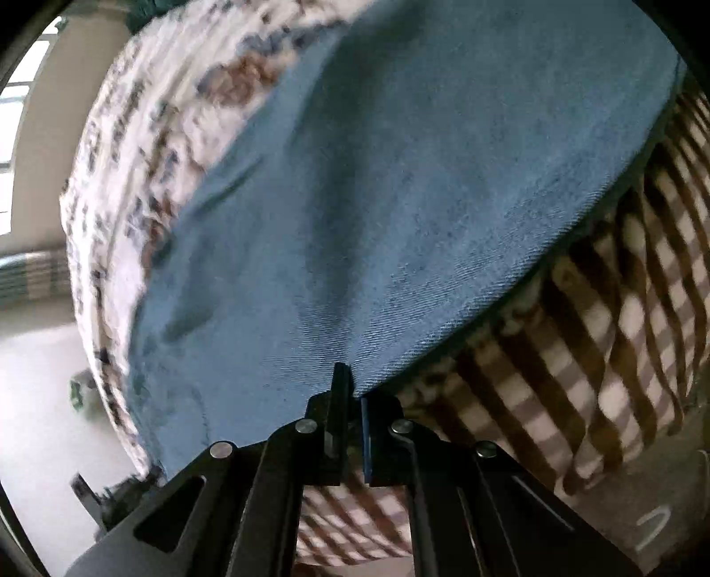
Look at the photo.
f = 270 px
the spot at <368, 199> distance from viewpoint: 5 in
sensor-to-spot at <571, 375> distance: 4 in
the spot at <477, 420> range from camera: 5 in
